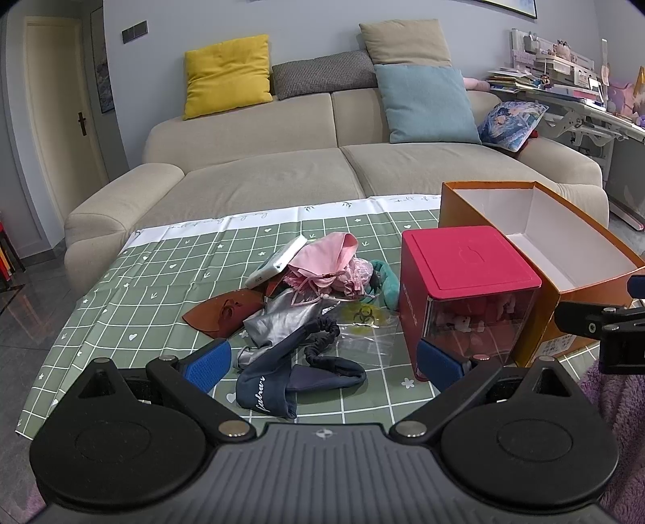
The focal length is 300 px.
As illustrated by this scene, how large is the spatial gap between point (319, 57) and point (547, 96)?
1136 mm

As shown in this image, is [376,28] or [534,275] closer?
[534,275]

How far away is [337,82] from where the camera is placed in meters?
1.192

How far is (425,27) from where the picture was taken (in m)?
1.087

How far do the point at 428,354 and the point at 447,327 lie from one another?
14.2 cm

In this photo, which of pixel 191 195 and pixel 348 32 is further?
pixel 348 32

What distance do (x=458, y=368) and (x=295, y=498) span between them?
0.077 meters

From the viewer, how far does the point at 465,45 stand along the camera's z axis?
1.177 m

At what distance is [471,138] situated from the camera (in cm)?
111.8

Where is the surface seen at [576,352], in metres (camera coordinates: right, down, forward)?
(0.314, 0.105, 0.265)

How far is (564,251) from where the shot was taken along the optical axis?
0.390m

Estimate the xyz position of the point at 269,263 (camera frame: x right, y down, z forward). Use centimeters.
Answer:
(-7.4, -0.7, 40.0)

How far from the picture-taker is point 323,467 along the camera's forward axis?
47 mm

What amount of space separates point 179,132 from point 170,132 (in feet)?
0.169

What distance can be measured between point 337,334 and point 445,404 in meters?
0.273

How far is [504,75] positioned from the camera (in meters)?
1.132

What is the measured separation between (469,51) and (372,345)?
1721 millimetres

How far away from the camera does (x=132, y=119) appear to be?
129.8 cm

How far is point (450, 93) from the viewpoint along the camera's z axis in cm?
109.4

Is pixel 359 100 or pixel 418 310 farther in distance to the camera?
pixel 359 100

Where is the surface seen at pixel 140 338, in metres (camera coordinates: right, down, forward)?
(-0.269, 0.102, 0.373)

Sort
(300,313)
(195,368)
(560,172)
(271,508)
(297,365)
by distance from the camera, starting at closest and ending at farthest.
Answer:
(271,508) < (195,368) < (297,365) < (300,313) < (560,172)

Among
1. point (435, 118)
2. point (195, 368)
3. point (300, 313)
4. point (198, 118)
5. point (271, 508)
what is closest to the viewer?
point (271, 508)
